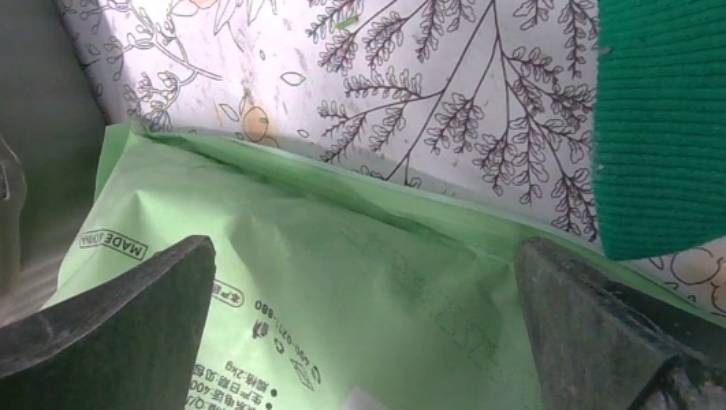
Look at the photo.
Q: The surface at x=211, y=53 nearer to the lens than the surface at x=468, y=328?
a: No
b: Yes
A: a
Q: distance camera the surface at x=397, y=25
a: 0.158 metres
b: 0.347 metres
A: a
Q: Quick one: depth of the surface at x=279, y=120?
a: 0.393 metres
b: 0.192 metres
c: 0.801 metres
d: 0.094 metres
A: b
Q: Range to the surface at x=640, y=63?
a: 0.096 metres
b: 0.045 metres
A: a
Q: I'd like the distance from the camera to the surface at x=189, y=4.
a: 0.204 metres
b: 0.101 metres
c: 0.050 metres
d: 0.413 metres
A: a
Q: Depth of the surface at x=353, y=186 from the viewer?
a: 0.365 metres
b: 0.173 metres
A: b
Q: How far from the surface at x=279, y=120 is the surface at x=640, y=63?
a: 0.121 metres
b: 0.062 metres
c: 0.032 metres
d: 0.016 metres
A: a
